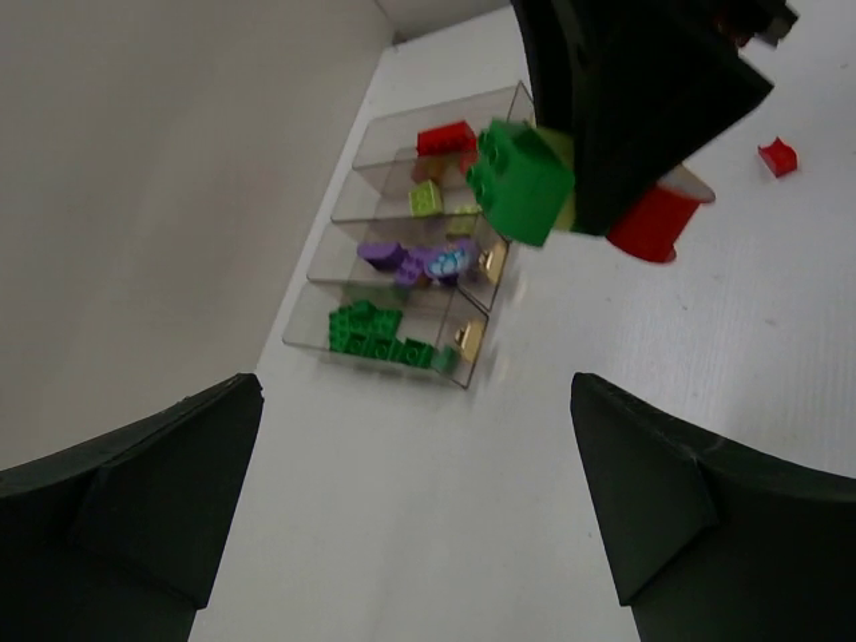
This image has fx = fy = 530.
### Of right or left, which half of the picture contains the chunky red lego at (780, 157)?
Right

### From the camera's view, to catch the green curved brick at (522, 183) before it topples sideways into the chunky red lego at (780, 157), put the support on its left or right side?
Right

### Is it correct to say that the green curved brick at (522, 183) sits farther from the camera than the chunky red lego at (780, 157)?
No

